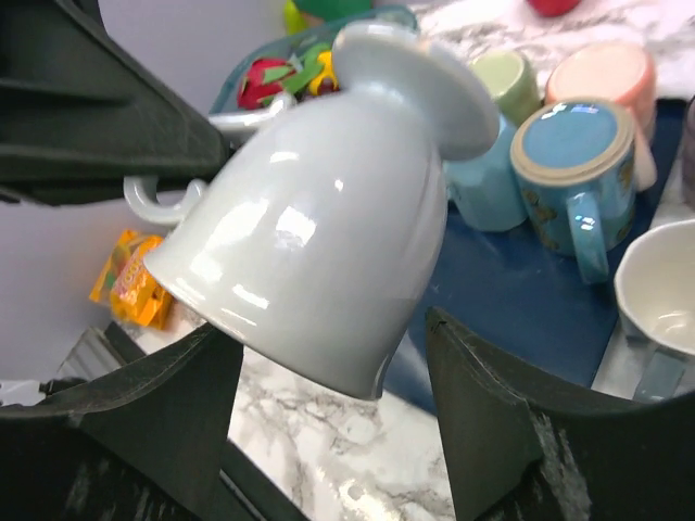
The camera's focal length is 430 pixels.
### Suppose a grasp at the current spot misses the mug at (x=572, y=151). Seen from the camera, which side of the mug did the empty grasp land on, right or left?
Left.

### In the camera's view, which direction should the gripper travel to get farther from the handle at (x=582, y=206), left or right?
Left.

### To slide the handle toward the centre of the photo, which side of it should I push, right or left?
Right.

